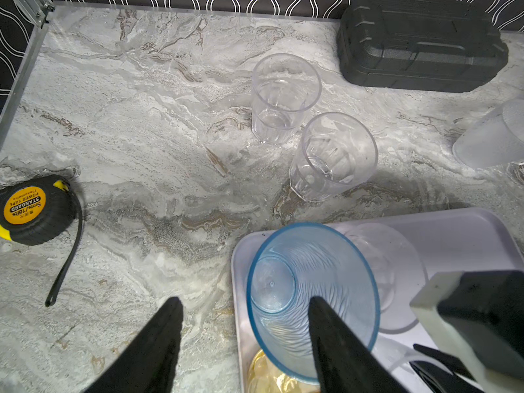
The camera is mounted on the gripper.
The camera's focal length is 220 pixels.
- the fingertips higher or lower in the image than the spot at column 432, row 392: higher
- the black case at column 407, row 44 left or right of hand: right
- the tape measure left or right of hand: left
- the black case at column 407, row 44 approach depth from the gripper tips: 32.2 centimeters
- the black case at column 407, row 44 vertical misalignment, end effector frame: up by 11.6 centimeters
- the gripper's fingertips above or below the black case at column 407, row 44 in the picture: below
